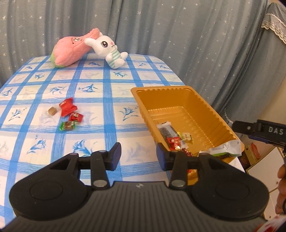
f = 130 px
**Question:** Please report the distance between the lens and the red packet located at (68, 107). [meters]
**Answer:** ~0.304m

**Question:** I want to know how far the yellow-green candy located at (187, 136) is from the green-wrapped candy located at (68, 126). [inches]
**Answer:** ~11.2in

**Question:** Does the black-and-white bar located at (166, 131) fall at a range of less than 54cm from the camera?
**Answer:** yes

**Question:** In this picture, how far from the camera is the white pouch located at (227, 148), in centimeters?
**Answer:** ~23.1cm

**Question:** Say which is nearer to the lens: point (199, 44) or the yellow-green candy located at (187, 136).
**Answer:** the yellow-green candy located at (187, 136)

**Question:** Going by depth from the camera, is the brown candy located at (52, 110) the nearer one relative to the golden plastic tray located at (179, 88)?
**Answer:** yes

